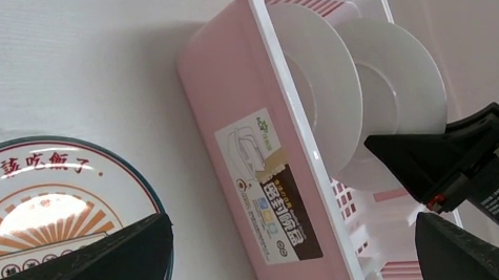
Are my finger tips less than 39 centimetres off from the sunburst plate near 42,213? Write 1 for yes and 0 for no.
1
